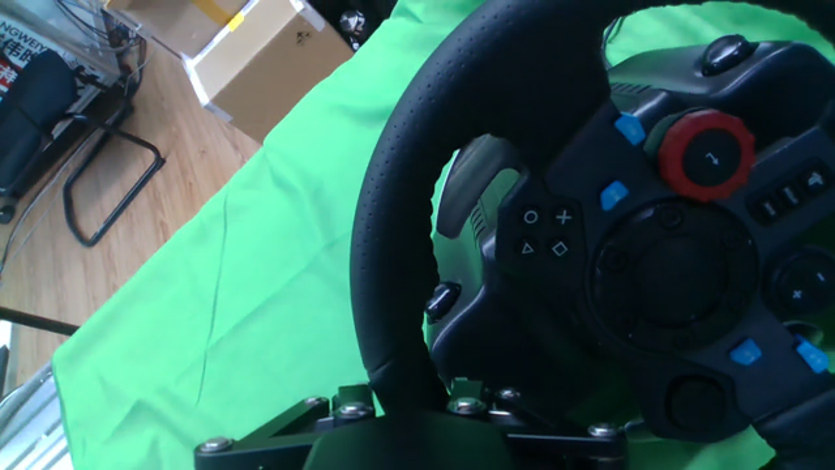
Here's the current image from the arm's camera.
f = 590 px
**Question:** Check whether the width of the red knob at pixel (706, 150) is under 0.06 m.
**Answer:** yes

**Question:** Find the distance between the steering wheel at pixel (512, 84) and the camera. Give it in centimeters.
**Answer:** Its depth is about 22.1 cm.

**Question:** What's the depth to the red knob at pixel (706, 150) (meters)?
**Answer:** Its depth is about 0.233 m.

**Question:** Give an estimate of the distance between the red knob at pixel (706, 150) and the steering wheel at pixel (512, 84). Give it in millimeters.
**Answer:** I'd say 82 mm.

